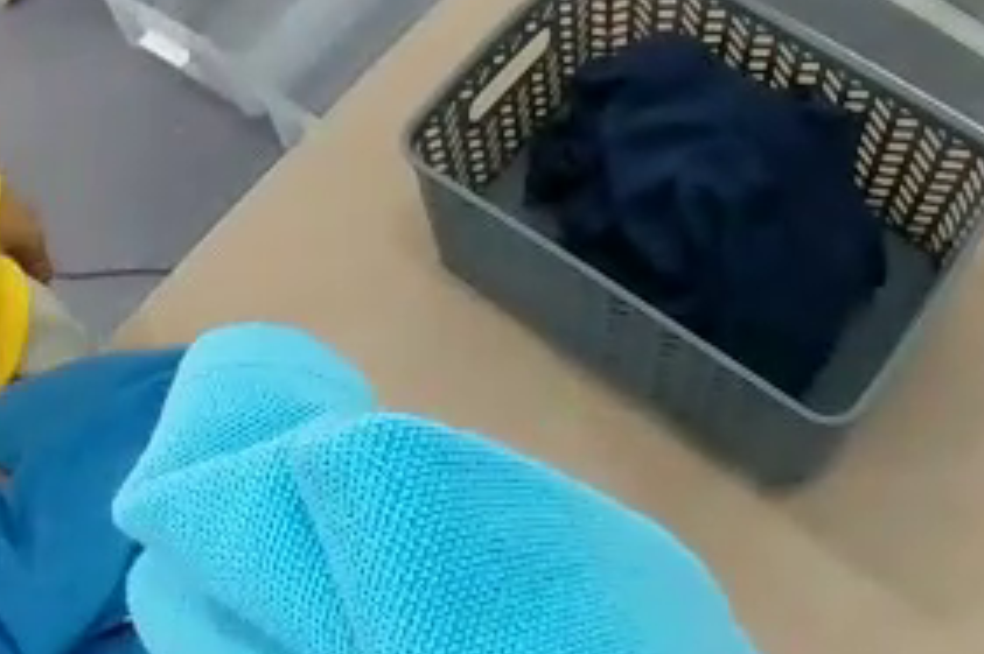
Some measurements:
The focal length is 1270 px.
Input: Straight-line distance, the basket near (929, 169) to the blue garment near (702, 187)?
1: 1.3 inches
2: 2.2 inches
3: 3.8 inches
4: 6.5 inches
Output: 4
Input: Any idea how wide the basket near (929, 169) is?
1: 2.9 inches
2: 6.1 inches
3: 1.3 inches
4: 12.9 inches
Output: 4
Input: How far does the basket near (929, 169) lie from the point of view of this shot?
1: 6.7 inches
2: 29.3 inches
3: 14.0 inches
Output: 2
